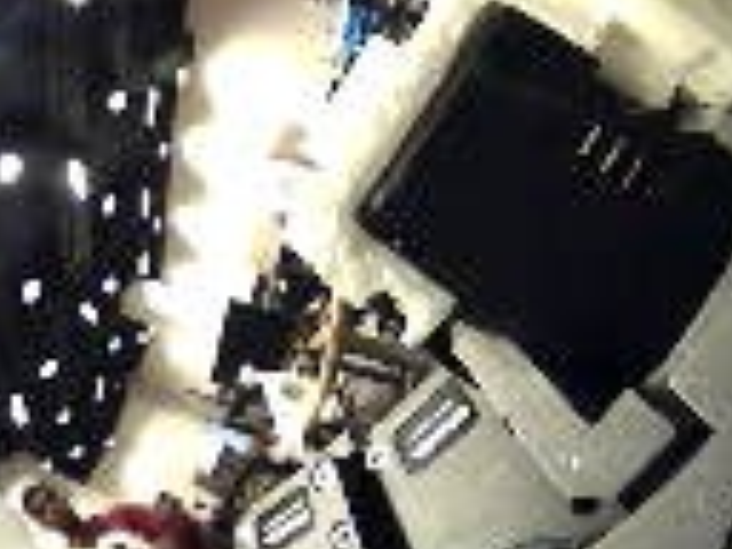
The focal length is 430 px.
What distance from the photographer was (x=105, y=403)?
713.7 centimetres

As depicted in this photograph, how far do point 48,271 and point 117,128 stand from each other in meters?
2.033

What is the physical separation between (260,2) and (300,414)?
17.635ft

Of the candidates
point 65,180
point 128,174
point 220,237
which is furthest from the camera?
point 220,237

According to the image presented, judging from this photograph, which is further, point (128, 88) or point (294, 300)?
point (128, 88)

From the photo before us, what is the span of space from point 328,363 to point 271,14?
16.724ft

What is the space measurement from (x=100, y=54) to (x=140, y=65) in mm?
861

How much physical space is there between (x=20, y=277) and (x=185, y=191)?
3043 mm

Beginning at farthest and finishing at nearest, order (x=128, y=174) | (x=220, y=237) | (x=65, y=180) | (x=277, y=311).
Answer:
(x=220, y=237), (x=128, y=174), (x=65, y=180), (x=277, y=311)

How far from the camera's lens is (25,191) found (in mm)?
3565

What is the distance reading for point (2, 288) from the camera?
3757 millimetres

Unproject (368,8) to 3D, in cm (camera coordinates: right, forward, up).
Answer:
(15.0, 398.4, 270.0)

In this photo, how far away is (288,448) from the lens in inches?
68.58

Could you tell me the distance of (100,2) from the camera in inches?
132.64

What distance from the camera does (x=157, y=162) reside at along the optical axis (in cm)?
602.7

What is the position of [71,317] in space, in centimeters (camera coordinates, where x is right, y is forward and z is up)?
(-391.5, 529.8, -87.4)

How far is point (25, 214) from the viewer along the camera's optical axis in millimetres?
3701

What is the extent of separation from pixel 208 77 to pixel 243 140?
1097mm

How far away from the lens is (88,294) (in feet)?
18.206

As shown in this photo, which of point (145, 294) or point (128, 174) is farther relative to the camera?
point (145, 294)

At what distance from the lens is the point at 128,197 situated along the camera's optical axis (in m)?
5.585

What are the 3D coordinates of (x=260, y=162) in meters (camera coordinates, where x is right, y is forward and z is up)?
(-1.499, 6.024, 1.561)

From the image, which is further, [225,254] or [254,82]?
[225,254]
